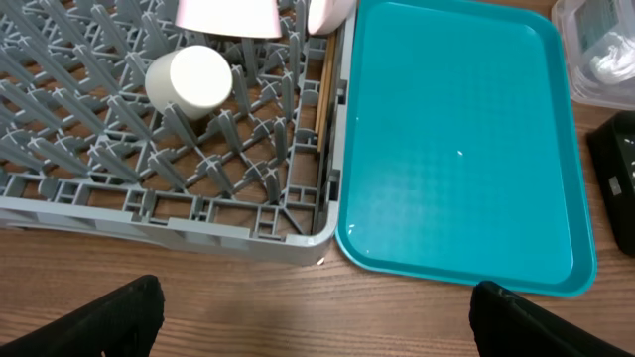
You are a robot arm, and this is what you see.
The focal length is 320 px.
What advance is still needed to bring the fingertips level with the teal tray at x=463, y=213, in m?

Roughly 0.255 m.

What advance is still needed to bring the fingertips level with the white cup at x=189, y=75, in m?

Roughly 0.228 m.

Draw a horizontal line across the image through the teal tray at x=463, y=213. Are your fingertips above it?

No.

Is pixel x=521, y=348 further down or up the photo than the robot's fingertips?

Down.

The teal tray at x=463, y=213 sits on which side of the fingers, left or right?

Right.

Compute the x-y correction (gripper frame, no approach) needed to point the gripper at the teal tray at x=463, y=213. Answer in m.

0.173 m right; 0.132 m down.

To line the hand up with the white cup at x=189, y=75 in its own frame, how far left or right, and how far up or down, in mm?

115 mm left; 29 mm up.

